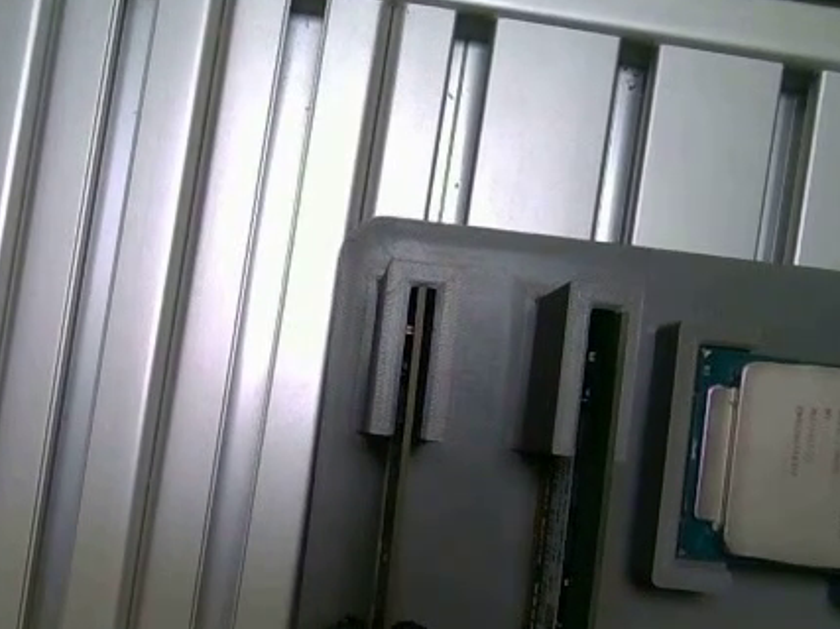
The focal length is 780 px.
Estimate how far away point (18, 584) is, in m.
0.181
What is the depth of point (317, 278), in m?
0.183
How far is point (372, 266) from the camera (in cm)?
17.9
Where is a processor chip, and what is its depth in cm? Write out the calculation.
Location: (821, 433)
Endpoints: (807, 564), (830, 369)
Span in pixels = √((830 - 807)² + (564 - 369)²) = 196 px
Actual span ≈ 4.2 cm
Distance from the camera = focal length × actual span / span in pixels = 780 × 4.2 / 196 = 16.7 cm
